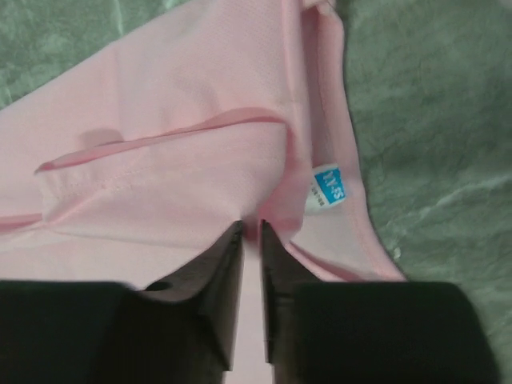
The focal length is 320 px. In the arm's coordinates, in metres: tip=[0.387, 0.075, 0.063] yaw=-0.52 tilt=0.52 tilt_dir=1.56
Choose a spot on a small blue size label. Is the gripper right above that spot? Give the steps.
Small blue size label: at (328, 185)
Where the gripper would land: (262, 211)
Gap right in the image ≈ 0.031 m
Gap up in the image ≈ 0.008 m
Image right, in the arm's axes = (cos(yaw), sin(yaw)) = (cos(-0.52), sin(-0.52)) = (0.868, -0.497)
Image up, in the arm's axes = (-sin(yaw), cos(yaw)) = (0.497, 0.868)
Move = gap right × image right + gap up × image up = 0.031 × (0.868, -0.497) + 0.008 × (0.497, 0.868) = (0.031, -0.008) m
Goal = tip + move = (0.387, 0.075) + (0.031, -0.008) = (0.418, 0.067) m
Distance to move = √(0.031² + (-0.008)²) = 0.032 m
Lined up (within 0.02 m)? 0.032 ≥ 0.02, so no
